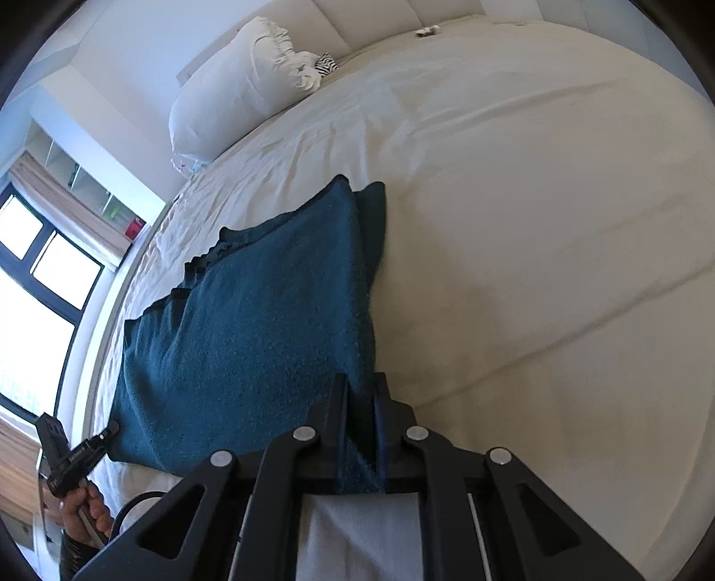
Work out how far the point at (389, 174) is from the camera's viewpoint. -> Maybe 249 millimeters.
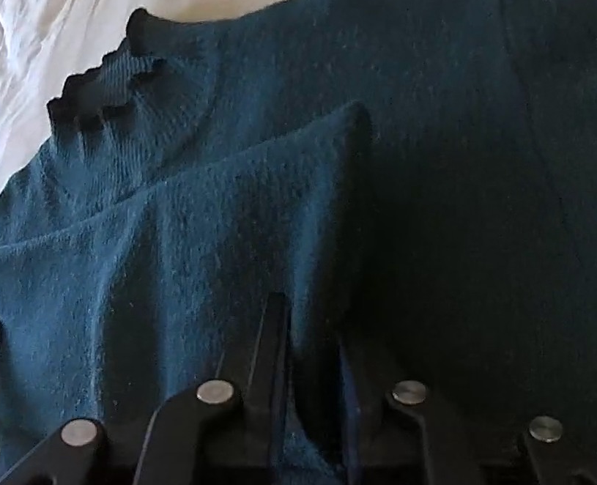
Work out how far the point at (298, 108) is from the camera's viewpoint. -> Maybe 153 millimeters.
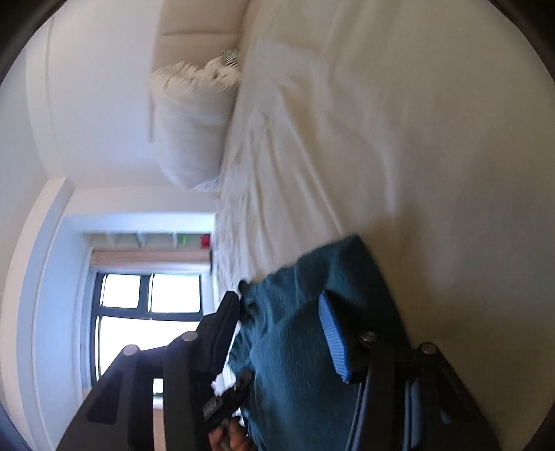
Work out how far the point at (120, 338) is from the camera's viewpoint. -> Maybe 1791 millimeters.
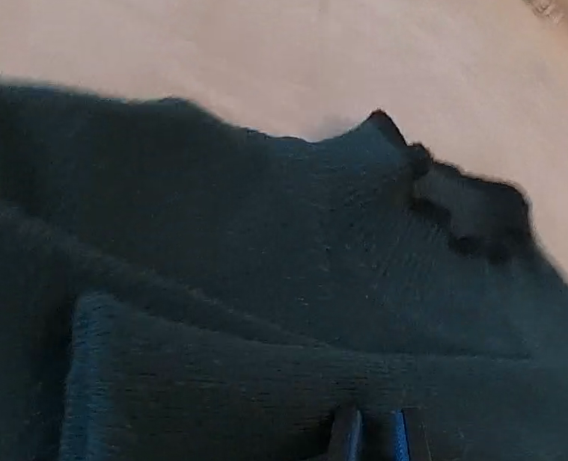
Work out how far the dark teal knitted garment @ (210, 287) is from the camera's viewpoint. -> Maybe 113 millimeters.
